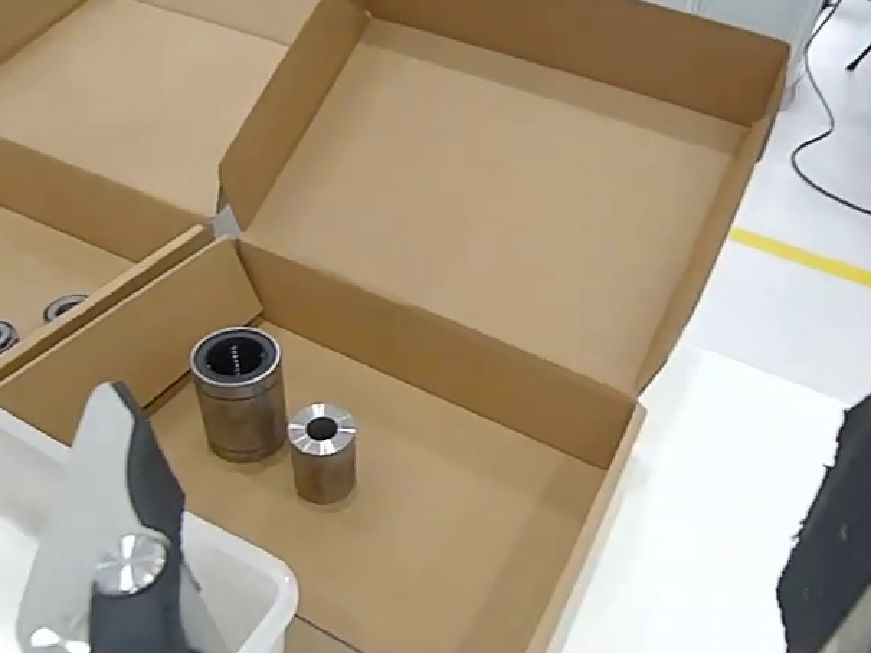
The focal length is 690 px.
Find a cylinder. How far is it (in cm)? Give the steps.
Location: (235, 361)
Edge pixels: (232, 329), (244, 462)
Size in the image = sqrt((244 - 232)^2 + (462 - 329)^2) = 134 px
Physical size ≈ 8.2 cm
Depth = focal length * physical size / size in the image = 690 * 8.2 / 134 = 42.2 cm
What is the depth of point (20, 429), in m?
0.317
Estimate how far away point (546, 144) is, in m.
0.474
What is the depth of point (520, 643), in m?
0.366
